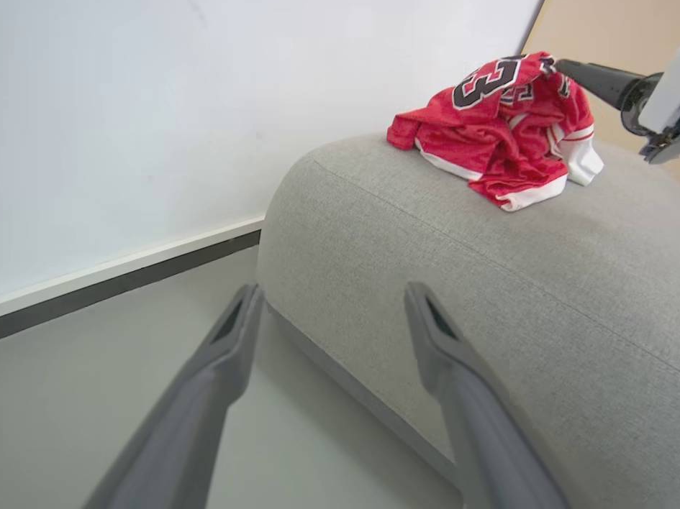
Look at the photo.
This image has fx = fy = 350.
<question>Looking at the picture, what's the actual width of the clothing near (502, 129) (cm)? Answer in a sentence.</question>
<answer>It's about 17.7 cm across.</answer>
